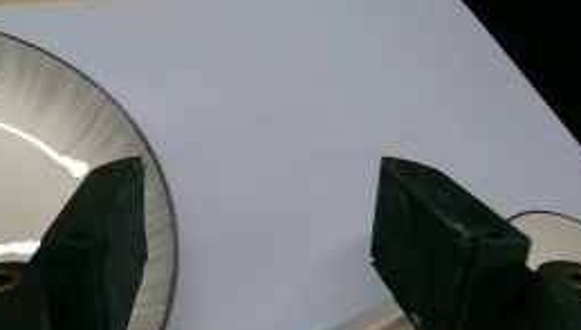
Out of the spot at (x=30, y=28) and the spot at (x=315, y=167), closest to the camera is the spot at (x=30, y=28).
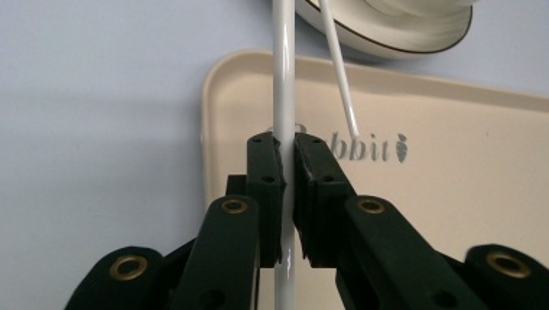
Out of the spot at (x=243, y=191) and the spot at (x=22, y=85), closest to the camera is the spot at (x=243, y=191).
